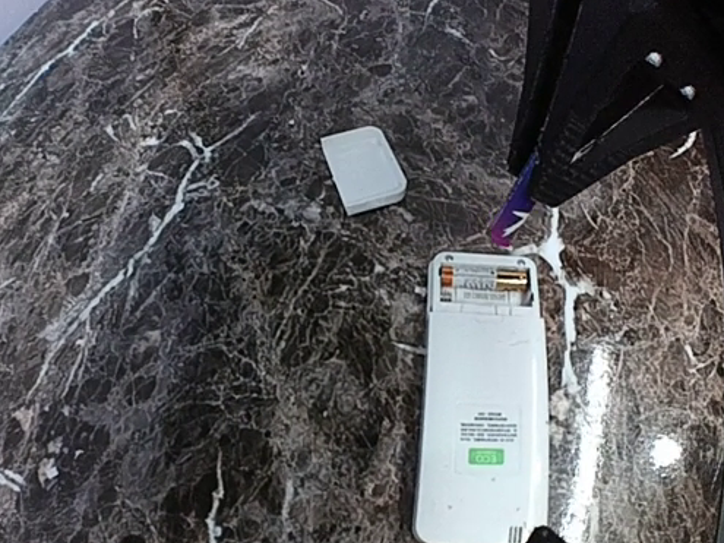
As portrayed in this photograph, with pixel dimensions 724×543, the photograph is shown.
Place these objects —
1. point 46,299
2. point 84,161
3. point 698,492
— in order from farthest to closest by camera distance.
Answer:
point 84,161, point 46,299, point 698,492

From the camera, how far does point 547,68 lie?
0.144m

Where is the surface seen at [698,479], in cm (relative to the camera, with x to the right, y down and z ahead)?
(16.5, 9.7, 19.1)

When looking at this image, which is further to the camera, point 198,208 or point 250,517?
point 198,208

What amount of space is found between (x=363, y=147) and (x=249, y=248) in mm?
89

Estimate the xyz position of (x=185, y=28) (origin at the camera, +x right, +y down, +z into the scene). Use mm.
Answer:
(-154, -220, 395)

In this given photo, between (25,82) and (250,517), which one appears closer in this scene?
(250,517)

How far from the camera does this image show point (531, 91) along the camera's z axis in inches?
5.90

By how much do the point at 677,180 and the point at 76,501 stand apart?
394 mm

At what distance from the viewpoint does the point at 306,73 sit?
13.49 inches

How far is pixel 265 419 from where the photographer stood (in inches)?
8.68

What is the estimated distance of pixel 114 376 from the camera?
23.4cm

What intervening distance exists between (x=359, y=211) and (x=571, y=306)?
123 millimetres

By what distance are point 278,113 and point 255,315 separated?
14.9cm

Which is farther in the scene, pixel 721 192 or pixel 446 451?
pixel 721 192

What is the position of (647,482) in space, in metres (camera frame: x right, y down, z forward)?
(0.134, 0.095, 0.194)

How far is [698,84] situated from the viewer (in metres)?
0.119

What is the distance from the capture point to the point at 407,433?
21.5 centimetres

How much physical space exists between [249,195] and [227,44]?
0.171 m

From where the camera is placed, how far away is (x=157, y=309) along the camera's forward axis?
9.94 inches

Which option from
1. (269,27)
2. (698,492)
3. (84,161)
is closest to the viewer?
(698,492)

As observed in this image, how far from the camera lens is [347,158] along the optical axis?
11.38 inches

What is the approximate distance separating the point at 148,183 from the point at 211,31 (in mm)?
176
